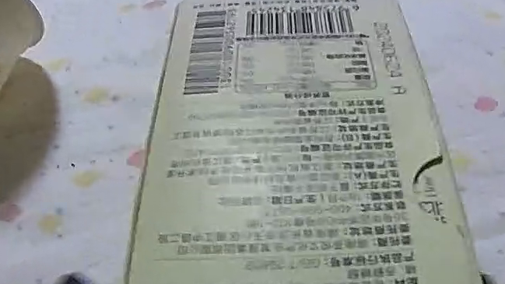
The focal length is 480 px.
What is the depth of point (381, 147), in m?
0.112
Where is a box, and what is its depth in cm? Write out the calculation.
Pixel: (303, 180)
Edge pixels: (136, 195), (457, 186)
Size in the image = sqrt((457 - 136)^2 + (195 - 186)^2) = 321 px
Real size: about 7.3 cm
Distance = focal length * real size / size in the image = 480 * 7.3 / 321 = 10.9 cm
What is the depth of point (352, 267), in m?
0.094
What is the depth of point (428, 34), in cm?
18.4
